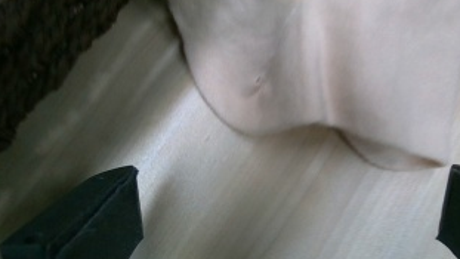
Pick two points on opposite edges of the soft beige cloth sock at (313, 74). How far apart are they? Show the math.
Actual size ≈ 10.1 cm
Edge pixels: (193, 74), (459, 74)
Size in pixels = 459 - 193 = 266 px
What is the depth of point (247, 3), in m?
0.110
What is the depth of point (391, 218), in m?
0.136
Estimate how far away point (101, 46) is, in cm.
12.1
